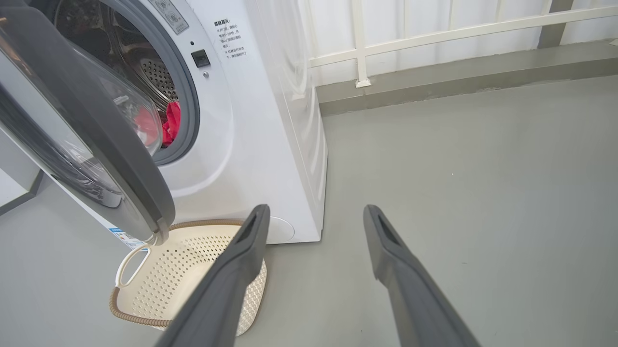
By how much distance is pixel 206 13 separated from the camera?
0.282 m

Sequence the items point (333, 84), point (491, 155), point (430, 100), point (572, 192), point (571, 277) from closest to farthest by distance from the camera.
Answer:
point (571, 277)
point (572, 192)
point (491, 155)
point (430, 100)
point (333, 84)

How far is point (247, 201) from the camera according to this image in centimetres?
50.2

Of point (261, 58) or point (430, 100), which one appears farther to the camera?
point (430, 100)

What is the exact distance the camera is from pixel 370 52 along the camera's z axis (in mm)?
1064

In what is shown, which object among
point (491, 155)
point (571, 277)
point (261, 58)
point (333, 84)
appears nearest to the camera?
point (261, 58)

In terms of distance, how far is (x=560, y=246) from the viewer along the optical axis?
0.447 metres

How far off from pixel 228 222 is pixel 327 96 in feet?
2.864

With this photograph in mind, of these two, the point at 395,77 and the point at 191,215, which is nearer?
the point at 191,215

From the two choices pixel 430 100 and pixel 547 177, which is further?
pixel 430 100

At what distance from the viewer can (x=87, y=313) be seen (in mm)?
604

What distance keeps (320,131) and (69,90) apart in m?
0.638

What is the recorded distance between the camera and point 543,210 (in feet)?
1.692

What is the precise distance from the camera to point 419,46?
43.91 inches

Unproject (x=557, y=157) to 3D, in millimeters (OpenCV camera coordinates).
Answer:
(677, -98, 612)

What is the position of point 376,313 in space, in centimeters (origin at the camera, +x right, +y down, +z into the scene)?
(13.0, 22.8, 44.9)

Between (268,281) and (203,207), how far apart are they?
226 millimetres

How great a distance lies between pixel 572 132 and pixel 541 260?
50.7 centimetres

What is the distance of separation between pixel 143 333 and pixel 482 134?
1106mm

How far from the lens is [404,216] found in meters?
0.602

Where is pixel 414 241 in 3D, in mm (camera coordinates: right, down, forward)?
(245, 109, 543)

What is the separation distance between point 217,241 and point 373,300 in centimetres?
38.5

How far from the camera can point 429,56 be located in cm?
114.1
